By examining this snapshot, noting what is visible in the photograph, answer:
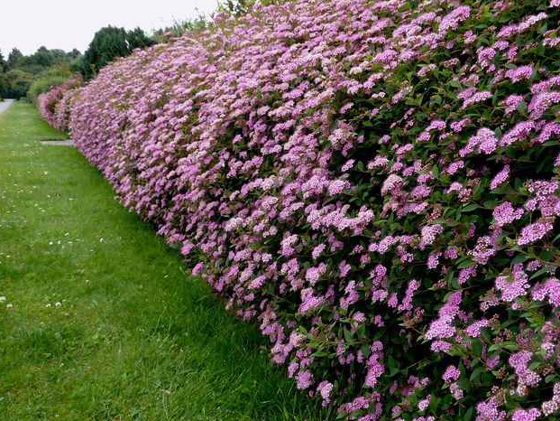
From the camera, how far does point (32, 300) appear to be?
446 centimetres

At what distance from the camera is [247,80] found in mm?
3890

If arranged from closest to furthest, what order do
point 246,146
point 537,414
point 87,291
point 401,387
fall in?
point 537,414, point 401,387, point 246,146, point 87,291

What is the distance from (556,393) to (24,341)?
11.6 ft

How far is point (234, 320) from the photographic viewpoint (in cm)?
387

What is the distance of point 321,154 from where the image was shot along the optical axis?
2.88 meters

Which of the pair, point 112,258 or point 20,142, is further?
point 20,142

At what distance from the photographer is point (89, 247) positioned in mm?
5713

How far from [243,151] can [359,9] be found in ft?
4.23

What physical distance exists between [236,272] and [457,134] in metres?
1.75

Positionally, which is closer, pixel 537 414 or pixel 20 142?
pixel 537 414

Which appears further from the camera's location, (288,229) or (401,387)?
(288,229)

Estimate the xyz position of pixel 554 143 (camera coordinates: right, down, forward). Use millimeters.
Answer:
(1000, -247, 1754)

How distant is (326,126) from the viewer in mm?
2915

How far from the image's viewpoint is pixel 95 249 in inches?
223

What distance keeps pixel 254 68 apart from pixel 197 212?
1.31 metres

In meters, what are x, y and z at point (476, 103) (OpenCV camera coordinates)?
(0.87, -0.47, 2.16)

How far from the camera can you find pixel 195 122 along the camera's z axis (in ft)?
16.3

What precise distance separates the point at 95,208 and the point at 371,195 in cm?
562

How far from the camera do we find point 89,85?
1304cm

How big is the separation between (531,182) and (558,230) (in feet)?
0.67

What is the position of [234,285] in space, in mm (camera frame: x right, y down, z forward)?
(-308, 527, 3643)

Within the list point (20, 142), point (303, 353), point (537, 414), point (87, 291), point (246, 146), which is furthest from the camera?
point (20, 142)
